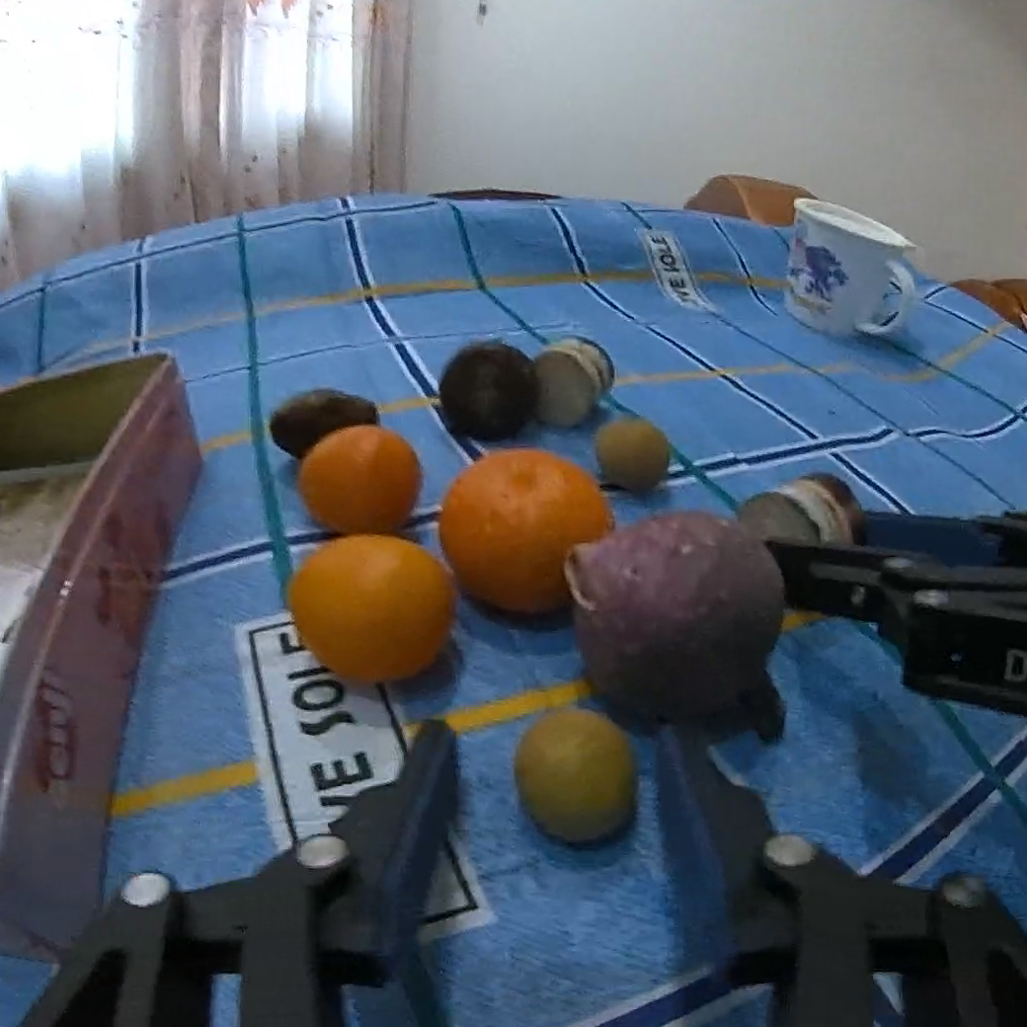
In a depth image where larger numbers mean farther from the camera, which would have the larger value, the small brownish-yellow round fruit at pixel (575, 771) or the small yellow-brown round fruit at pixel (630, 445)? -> the small yellow-brown round fruit
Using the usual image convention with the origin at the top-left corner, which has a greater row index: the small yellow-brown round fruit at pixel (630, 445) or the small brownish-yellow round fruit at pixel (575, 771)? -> the small brownish-yellow round fruit
